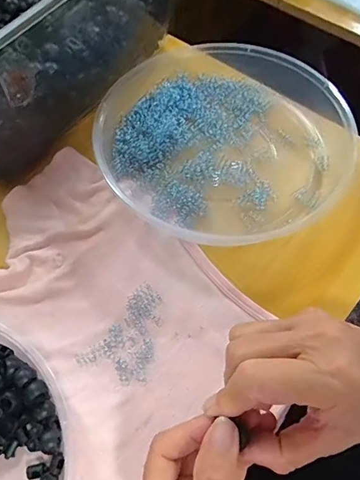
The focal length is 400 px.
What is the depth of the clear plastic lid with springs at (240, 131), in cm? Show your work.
Opposite edges: (92, 143), (356, 143)
True span ≈ 25.7 cm
Apparent span = 356 - 92 = 264 px
Depth = focal length * true span / apparent span = 400 * 25.7 / 264 = 38.9 cm
